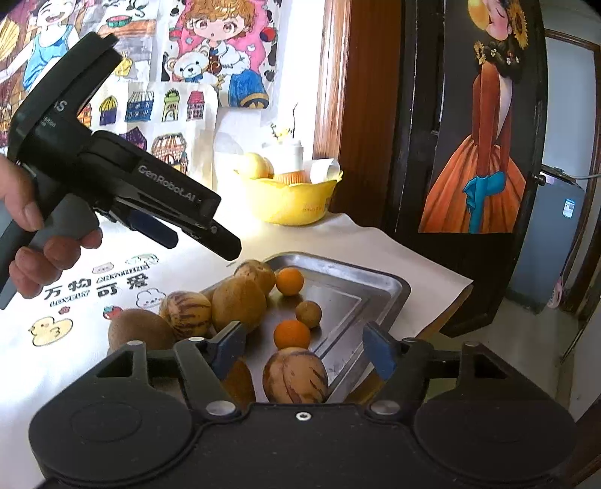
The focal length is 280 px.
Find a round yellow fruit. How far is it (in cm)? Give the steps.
Location: (239, 299)
Opposite edges: (212, 304), (266, 304)
Size in the image = 266 - 212 = 54 px
Real size ≈ 5.1 cm
Distance = focal length × real size / size in the image = 280 × 5.1 / 54 = 26.4 cm
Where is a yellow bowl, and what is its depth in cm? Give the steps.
Location: (299, 204)
Opposite edges: (247, 201), (330, 198)
Size in the image = √((330 - 247)² + (201 - 198)²) = 83 px
Real size ≈ 15.6 cm
Distance = focal length × real size / size in the image = 280 × 15.6 / 83 = 52.6 cm
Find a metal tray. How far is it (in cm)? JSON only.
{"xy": [353, 296], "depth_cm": 32.6}
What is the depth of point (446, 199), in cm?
79.3
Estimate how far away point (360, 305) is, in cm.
30.9
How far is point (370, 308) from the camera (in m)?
0.302
